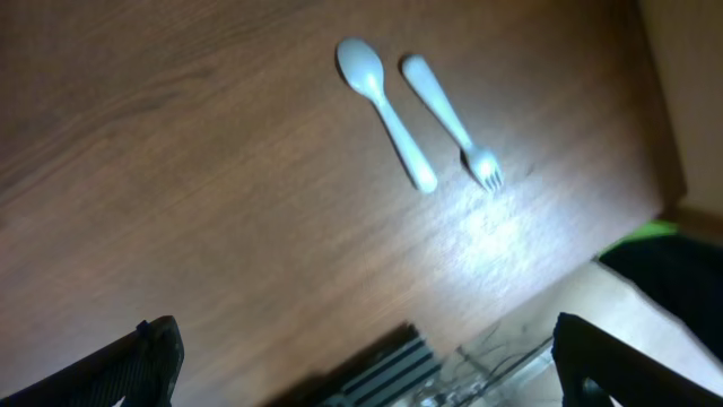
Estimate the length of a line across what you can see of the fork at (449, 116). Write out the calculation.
True span ~ 16.1 cm
Edge pixels: (408, 56), (499, 188)
Span in pixels = sqrt((499 - 408)**2 + (188 - 56)**2) = 160 px
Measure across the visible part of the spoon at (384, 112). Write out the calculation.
True span ~ 15.7 cm
Edge pixels: (347, 38), (424, 193)
Span in pixels = sqrt((424 - 347)**2 + (193 - 38)**2) = 173 px
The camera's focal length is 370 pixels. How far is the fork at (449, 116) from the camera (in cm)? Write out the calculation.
Distance = focal length * true span / span in pixels = 370 * 16.1 / 160 = 37.2 cm
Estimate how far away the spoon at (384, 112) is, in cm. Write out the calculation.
Distance = focal length * true span / span in pixels = 370 * 15.7 / 173 = 33.6 cm
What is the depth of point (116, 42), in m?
0.286
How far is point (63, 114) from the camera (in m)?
0.292
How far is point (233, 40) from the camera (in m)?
0.300
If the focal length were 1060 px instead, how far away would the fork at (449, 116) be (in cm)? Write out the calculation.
Distance = focal length * true span / span in pixels = 1060 * 16.1 / 160 = 106.7 cm
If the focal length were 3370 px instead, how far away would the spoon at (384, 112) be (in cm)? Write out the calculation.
Distance = focal length * true span / span in pixels = 3370 * 15.7 / 173 = 305.8 cm
